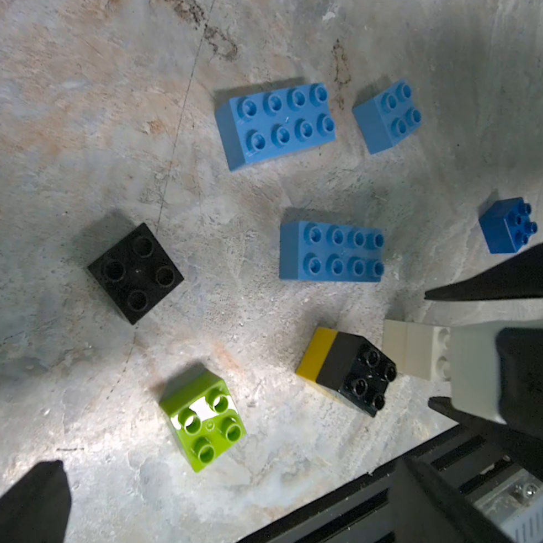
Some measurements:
open gripper how much for the lime brick at pixel (204, 425)? I need it in cm. Answer: 3.1 centimetres.
Which lies at the greater depth: the pale blue square brick at pixel (388, 116) or the lone black brick at pixel (134, 271)? Answer: The pale blue square brick.
Which is closer to where the photo was taken from, the long blue brick at pixel (276, 125) or the darker blue square brick at pixel (506, 225)? Answer: The long blue brick.
